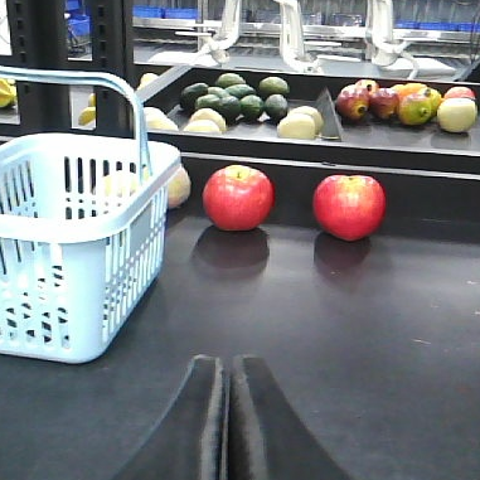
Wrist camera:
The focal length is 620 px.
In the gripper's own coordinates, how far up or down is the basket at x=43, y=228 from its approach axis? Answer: Down 0.091 meters
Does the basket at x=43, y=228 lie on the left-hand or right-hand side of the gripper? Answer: Left
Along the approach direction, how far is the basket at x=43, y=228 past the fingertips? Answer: 0.365 meters
